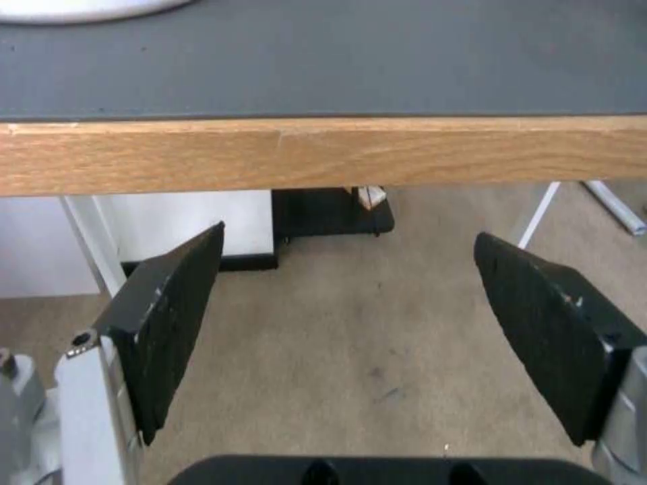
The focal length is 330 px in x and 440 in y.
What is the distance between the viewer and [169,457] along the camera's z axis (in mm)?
760

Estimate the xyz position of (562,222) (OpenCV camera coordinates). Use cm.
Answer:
(98.1, -7.1, 132.0)

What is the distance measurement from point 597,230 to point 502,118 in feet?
5.117

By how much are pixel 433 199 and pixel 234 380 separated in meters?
0.931

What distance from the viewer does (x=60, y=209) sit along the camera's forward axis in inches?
33.58

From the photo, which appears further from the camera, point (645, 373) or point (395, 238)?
point (395, 238)

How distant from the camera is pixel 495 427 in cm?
82.2

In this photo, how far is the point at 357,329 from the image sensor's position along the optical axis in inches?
38.29

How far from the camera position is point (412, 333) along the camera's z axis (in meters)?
0.972

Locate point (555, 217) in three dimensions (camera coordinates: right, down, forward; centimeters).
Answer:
(96.3, -8.6, 133.4)

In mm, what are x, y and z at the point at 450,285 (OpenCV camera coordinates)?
(430, 98, 1090)

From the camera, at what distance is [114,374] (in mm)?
73

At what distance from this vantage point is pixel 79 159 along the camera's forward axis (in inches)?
4.82

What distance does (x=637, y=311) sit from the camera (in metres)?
1.081

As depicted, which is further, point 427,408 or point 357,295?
point 357,295

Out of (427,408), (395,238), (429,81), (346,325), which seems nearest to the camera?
(429,81)

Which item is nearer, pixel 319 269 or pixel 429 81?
pixel 429 81

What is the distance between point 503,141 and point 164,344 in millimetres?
140

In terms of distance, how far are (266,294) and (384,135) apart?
0.938 meters

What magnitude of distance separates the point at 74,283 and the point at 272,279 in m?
0.592

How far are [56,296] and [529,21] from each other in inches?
49.14

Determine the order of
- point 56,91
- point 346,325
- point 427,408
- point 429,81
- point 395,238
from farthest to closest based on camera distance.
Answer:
point 395,238 > point 346,325 > point 427,408 > point 429,81 > point 56,91

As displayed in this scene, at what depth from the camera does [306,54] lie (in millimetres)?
166
